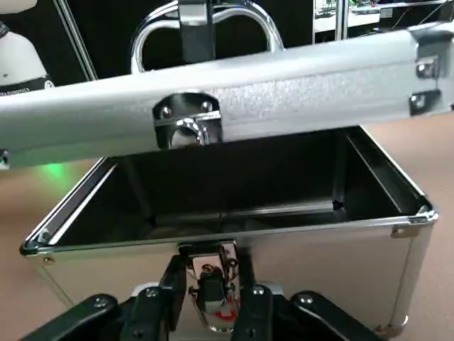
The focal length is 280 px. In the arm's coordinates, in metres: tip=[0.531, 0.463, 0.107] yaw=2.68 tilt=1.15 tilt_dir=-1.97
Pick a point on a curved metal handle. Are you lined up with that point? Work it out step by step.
Curved metal handle: pixel (251, 10)
Where the gripper would land, going straight down: (212, 268)
Error right in the image ~ 0.044 m
Error up in the image ~ 0.116 m
Image right, in the arm's axes = (cos(yaw), sin(yaw)) = (cos(2.68), sin(2.68)) = (-0.895, 0.445)
Image up, in the arm's axes = (-sin(yaw), cos(yaw)) = (-0.445, -0.895)
Move = error right * image right + error up * image up = 0.044 * (-0.895, 0.445) + 0.116 * (-0.445, -0.895) = (-0.091, -0.084) m
New position = tip + move = (0.531, 0.463) + (-0.091, -0.084) = (0.440, 0.379) m
Length of the move = sqrt((-0.091)**2 + (-0.084)**2) = 0.124 m
Lined up (within 0.02 m)? 0.124 >= 0.02, so no
